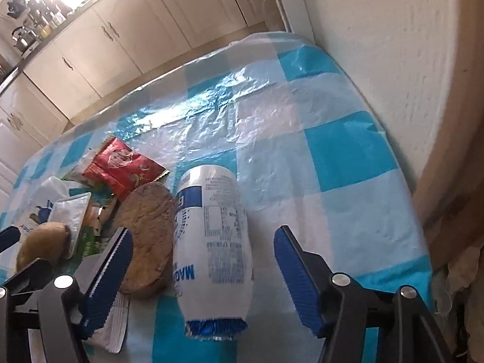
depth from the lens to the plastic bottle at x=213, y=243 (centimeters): 11.3
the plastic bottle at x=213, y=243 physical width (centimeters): 3.8
